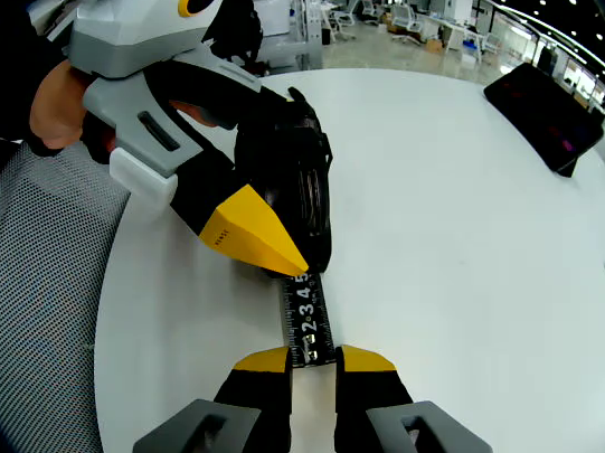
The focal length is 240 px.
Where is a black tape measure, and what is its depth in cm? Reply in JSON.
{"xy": [303, 296], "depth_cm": 13.1}
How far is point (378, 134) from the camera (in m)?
0.247
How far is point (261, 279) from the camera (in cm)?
16.2
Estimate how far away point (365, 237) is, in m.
0.176
